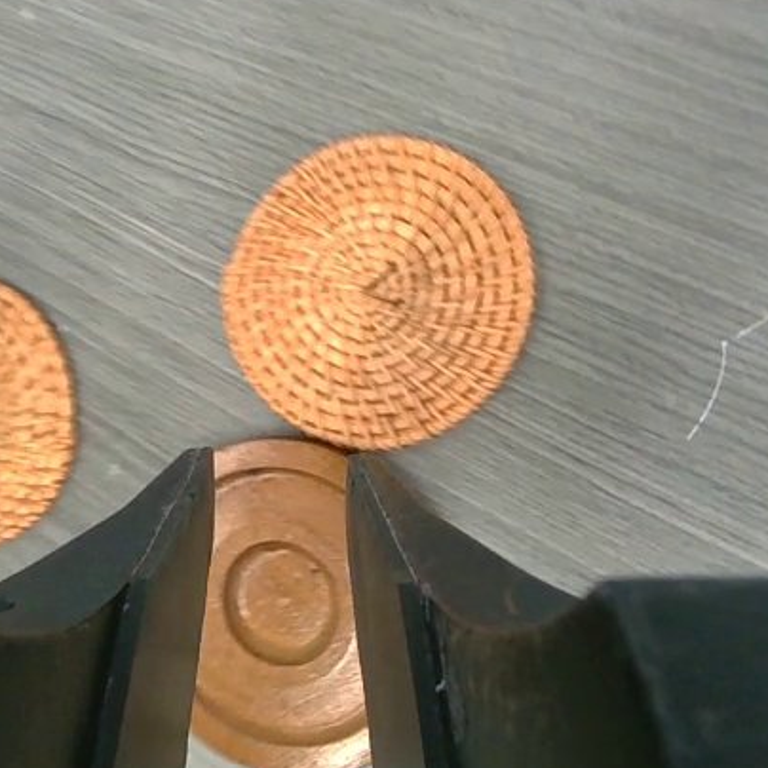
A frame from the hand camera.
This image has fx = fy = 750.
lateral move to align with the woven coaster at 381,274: 3.1 centimetres right
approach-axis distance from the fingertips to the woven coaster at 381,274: 9.1 centimetres
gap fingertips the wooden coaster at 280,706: 12.7 centimetres
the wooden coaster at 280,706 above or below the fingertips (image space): below
